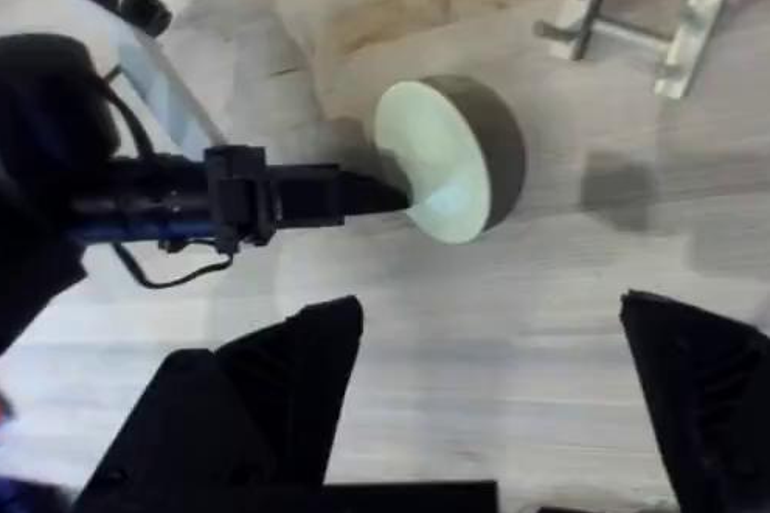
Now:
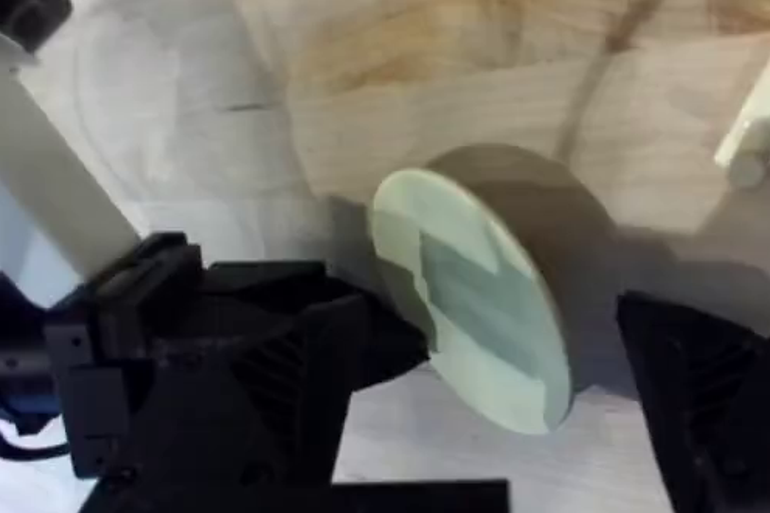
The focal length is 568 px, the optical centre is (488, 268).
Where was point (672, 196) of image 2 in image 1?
[537, 83]
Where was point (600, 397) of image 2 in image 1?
[514, 216]
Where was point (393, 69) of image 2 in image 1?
[379, 34]
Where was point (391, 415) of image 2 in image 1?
[388, 268]
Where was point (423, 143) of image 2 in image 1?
[399, 76]
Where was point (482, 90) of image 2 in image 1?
[431, 40]
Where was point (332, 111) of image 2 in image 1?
[342, 65]
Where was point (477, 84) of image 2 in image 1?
[428, 37]
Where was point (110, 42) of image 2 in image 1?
[186, 41]
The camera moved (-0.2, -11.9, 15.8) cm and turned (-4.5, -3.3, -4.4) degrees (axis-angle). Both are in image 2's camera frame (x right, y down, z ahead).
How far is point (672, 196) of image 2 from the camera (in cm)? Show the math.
Same point in image 1: (537, 83)
Lens distortion: small
With the camera's turn undone = (537, 83) rotated by (4.5, 3.3, 4.4) degrees = (588, 36)
Disparity in y = 36 - 196 = -160 px
Pixels from centre = 36 - 268 = -232 px
Depth = (focal length * move down - pixels from centre * move ahead) / disparity = (568 * (-11.9) - (-232) * 15.8) / (-160) = (-6759.2 - (-3665.6)) / (-160) = -3093.6 / (-160) = 19.3 cm
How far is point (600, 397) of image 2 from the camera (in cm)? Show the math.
Same point in image 1: (514, 216)
Lens distortion: small
With the camera's turn undone = (514, 216) rotated by (4.5, 3.3, 4.4) degrees = (553, 174)
Disparity in y = 174 - 397 = -223 px
Pixels from centre = 174 - 268 = -94 px
Depth = (focal length * move down - pixels from centre * move ahead) / disparity = (568 * (-11.9) - (-94) * 15.8) / (-223) = (-6759.2 - (-1485.2)) / (-223) = -5274 / (-223) = 23.7 cm
